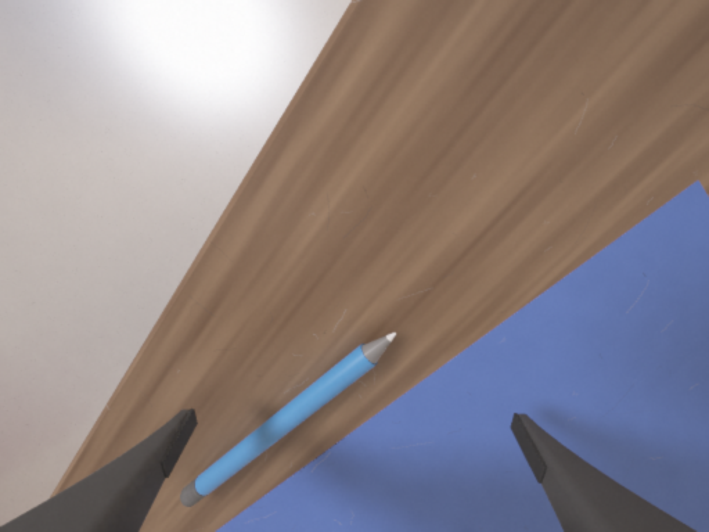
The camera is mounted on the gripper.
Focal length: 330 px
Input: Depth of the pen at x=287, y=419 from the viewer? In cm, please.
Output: About 12.5 centimeters.
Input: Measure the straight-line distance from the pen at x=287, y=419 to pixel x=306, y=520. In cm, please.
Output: approx 7.6 centimeters
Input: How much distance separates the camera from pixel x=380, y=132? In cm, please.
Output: About 9.3 centimeters from the camera.
